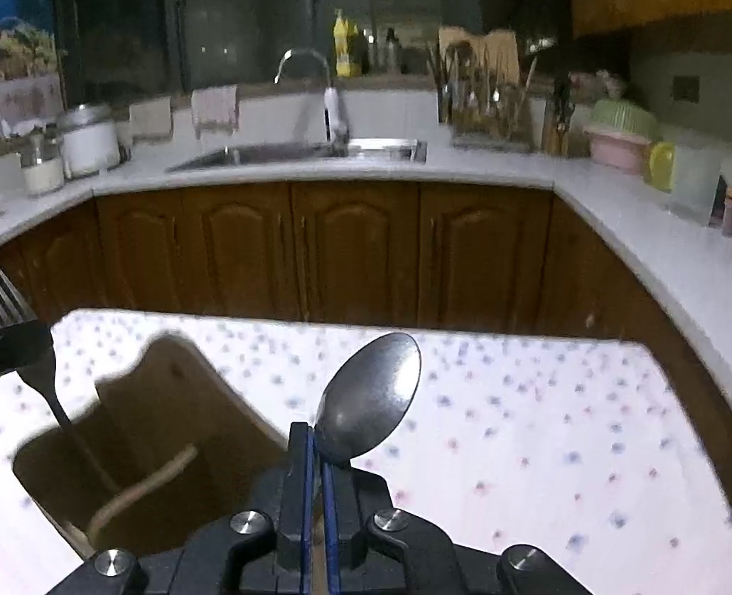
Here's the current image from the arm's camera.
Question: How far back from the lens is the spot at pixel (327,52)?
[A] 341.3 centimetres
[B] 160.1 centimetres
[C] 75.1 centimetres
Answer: B

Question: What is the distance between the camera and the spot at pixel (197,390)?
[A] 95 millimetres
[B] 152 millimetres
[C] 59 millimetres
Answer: B

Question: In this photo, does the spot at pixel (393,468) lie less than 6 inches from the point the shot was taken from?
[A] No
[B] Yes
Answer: A

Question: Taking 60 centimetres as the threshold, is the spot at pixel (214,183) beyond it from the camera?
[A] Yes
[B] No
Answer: A

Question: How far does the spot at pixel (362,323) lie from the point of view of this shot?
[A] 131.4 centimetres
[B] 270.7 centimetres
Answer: A

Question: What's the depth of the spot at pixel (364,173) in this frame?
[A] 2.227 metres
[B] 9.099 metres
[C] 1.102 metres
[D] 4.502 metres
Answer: C

